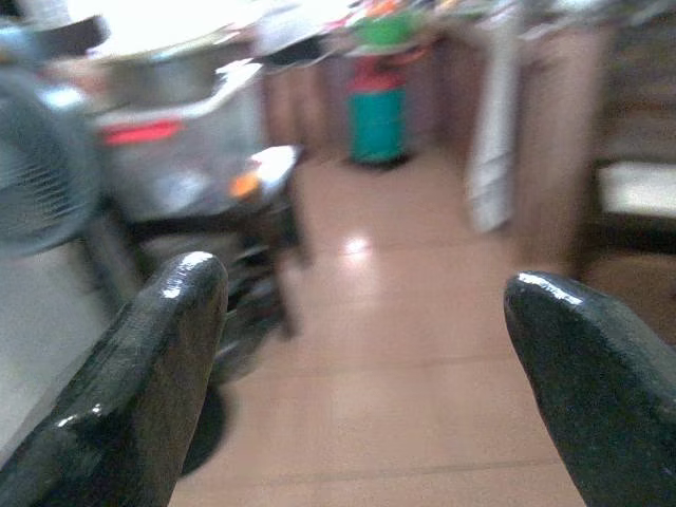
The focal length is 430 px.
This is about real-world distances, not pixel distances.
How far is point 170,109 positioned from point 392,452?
0.844 metres

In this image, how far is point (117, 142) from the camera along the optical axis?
0.854m

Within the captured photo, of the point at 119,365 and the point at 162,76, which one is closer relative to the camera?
the point at 119,365

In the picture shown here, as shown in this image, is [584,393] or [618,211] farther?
[618,211]

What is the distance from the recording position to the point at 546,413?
0.084 meters

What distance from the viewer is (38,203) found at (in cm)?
58.7

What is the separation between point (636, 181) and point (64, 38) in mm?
1300

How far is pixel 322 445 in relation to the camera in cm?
93.5

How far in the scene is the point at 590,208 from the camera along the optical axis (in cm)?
86.0

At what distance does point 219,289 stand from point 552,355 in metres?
0.069

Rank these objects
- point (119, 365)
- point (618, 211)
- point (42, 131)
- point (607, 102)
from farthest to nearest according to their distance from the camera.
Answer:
point (607, 102), point (618, 211), point (42, 131), point (119, 365)

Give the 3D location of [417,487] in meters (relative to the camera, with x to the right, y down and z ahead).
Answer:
(0.148, 0.462, 0.851)

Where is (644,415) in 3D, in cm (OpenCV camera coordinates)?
(4.2, 2.3, 6.0)

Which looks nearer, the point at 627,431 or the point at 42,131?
the point at 627,431

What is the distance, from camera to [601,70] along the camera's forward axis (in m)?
1.014

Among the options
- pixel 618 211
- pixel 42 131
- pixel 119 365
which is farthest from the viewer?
pixel 618 211

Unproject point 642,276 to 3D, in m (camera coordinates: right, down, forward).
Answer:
(0.601, 0.047, 0.866)

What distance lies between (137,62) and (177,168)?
21.1 cm

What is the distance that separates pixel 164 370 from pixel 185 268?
27mm

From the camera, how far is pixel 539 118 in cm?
112.6

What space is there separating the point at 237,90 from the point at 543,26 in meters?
0.766

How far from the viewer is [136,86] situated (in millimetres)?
869

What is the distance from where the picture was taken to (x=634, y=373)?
63 mm
